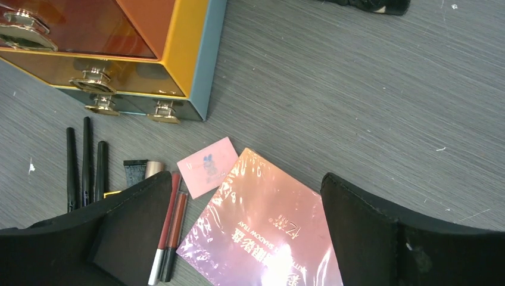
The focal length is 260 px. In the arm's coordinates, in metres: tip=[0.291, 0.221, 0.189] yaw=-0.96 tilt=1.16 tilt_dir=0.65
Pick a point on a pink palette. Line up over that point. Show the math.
Pink palette: pixel (256, 242)
Going straight down, the gripper lands at: (255, 199)
Error right in the picture: about 0.000 m
Error up in the picture: about -0.047 m
Picture right, in the arm's axes = (cos(yaw), sin(yaw)) = (cos(-0.96), sin(-0.96)) = (0.574, -0.819)
Picture up, in the arm's axes = (-sin(yaw), cos(yaw)) = (0.819, 0.574)
Move = error right * picture right + error up * picture up = 0.000 * (0.574, -0.819) + (-0.047) * (0.819, 0.574) = (-0.038, -0.027) m
New position = tip + move = (0.291, 0.221) + (-0.038, -0.027) = (0.253, 0.194) m
Length of the move = sqrt((-0.038)^2 + (-0.027)^2) = 0.047 m
Lined up before moving (within 0.02 m)? 0.047 >= 0.02, so no
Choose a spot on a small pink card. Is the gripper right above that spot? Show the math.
Small pink card: pixel (205, 167)
Going straight down, the gripper lands at: (255, 199)
Error right in the picture: about -0.063 m
Error up in the picture: about 0.041 m
Picture right, in the arm's axes = (cos(yaw), sin(yaw)) = (cos(-0.96), sin(-0.96)) = (0.574, -0.819)
Picture up, in the arm's axes = (-sin(yaw), cos(yaw)) = (0.819, 0.574)
Move = error right * picture right + error up * picture up = -0.063 * (0.574, -0.819) + 0.041 * (0.819, 0.574) = (-0.003, 0.075) m
New position = tip + move = (0.291, 0.221) + (-0.003, 0.075) = (0.288, 0.296) m
Length of the move = sqrt((-0.003)^2 + 0.075^2) = 0.075 m
Lined up (within 0.02 m)? 0.075 >= 0.02, so no
